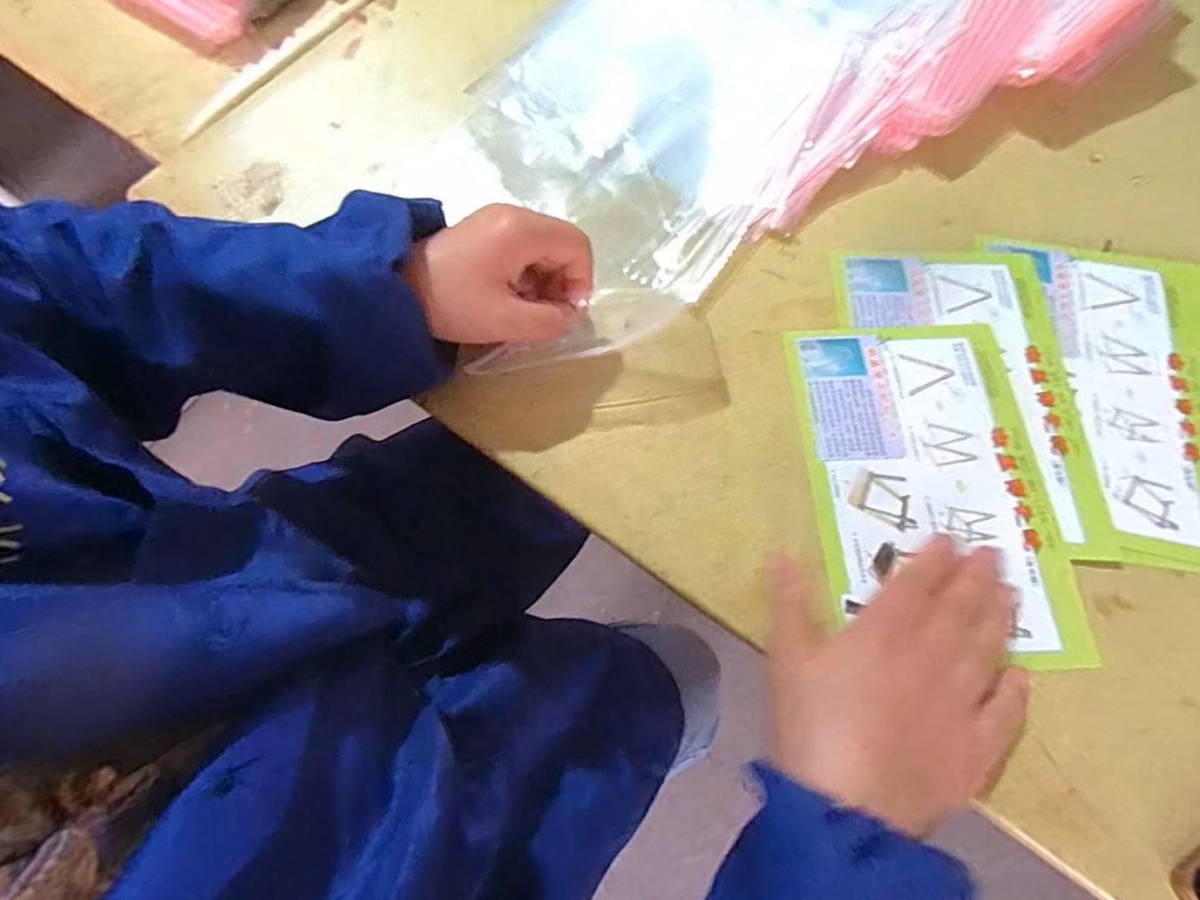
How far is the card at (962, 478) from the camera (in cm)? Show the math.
Opposite edges: (925, 327), (1028, 669)
Real size ≈ 21.7 cm
Apparent size = √((1028 − 925)² + (669 − 327)²) = 357 px
Focal length ≈ 600 px
Distance = focal length × real size / apparent size = 600 × 21.7 / 357 = 36.5 cm
